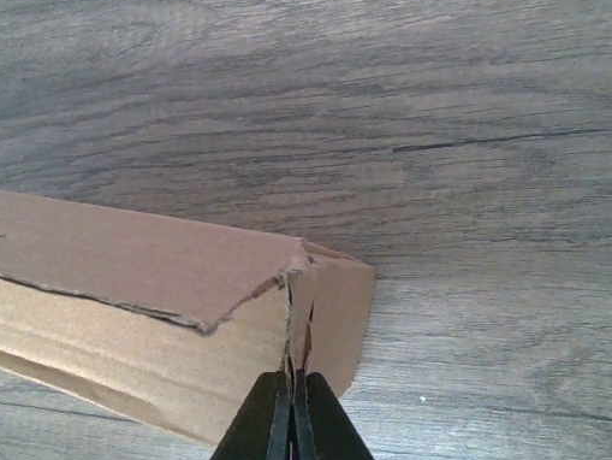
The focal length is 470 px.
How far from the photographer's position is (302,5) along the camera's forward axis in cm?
21.7

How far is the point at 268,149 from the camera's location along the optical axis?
215 millimetres

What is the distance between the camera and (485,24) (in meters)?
0.194

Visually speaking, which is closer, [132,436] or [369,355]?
[369,355]

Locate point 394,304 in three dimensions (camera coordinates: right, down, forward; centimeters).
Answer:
(3.6, 3.0, 19.4)

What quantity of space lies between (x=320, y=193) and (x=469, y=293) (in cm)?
7.3

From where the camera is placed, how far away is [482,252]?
7.33 inches

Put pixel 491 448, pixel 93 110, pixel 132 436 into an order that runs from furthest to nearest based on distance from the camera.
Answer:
1. pixel 93 110
2. pixel 132 436
3. pixel 491 448

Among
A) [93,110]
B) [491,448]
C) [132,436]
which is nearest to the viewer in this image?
[491,448]

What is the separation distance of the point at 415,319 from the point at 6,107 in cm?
25.4

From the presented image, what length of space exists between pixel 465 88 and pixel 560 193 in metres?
0.055

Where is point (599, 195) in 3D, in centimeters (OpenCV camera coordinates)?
(10.8, -1.3, 17.7)

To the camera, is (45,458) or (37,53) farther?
(37,53)

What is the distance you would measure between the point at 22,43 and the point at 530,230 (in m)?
0.286

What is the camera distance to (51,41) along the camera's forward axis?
259 mm

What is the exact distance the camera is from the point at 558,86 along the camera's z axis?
0.604 feet

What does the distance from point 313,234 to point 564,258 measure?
0.320 feet

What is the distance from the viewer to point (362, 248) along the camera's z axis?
19.9cm

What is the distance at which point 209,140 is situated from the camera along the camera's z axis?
224 millimetres

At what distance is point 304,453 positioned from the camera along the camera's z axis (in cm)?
6.7

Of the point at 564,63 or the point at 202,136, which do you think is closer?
the point at 564,63

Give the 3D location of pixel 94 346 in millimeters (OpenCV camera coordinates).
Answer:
(-61, 34, 133)

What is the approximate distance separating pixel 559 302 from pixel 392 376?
69 millimetres
